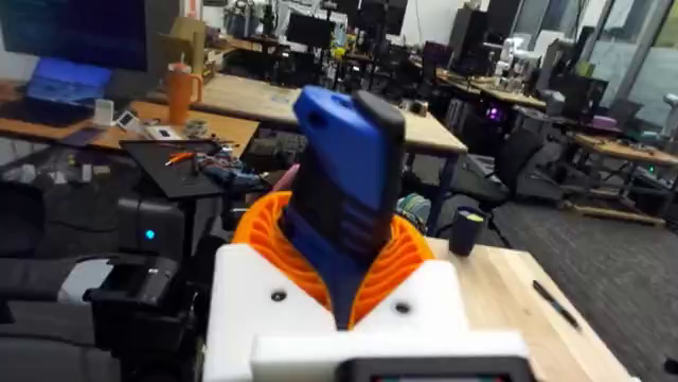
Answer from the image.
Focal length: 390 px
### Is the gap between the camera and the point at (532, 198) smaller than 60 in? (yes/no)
no

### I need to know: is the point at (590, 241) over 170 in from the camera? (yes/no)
no

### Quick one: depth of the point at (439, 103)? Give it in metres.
4.34 m

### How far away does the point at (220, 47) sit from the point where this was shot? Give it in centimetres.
349 cm

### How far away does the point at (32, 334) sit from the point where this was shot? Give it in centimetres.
35 cm

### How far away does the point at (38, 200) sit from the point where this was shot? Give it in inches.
56 in

